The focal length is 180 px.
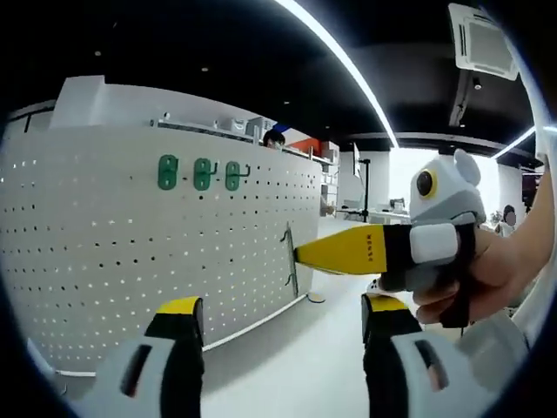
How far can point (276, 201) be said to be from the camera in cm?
35.3

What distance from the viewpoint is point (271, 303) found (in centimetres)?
38.4

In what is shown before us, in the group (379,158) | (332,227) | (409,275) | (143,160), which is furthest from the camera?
(379,158)

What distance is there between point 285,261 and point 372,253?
0.33 metres

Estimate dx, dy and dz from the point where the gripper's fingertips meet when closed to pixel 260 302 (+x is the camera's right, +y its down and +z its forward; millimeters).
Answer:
(-41, 140, 232)

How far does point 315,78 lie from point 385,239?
3.08m

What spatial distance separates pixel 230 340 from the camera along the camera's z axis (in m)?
0.30

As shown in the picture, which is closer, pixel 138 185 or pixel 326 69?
pixel 138 185

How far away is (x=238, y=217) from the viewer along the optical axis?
0.29m

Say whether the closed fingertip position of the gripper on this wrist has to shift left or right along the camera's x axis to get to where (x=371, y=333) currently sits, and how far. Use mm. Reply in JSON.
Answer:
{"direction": "right", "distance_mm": 44}

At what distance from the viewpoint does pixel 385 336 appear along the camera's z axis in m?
0.06

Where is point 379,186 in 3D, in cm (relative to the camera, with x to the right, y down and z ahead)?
(301.1, -78.5, 500.8)

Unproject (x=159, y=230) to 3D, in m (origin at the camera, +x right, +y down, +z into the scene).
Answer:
(-0.155, 0.023, 0.198)

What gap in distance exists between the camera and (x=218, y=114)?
2608mm

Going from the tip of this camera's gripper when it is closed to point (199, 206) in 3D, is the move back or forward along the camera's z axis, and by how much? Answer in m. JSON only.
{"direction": "forward", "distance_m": 0.114}

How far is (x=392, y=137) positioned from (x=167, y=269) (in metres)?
5.01

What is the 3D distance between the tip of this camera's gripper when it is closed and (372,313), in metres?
0.07

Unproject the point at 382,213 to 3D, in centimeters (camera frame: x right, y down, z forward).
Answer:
(191.2, 2.3, 310.4)

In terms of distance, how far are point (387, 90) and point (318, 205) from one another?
130.77 inches

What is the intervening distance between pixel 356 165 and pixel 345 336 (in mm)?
1952

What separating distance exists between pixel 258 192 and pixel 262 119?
286.9 cm

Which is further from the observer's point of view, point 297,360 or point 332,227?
point 332,227

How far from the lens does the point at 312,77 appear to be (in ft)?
7.39

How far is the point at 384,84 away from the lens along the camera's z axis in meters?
2.19

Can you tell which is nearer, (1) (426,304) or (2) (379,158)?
(1) (426,304)

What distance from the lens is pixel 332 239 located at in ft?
0.30

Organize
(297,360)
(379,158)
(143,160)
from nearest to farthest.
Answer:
(143,160) < (297,360) < (379,158)
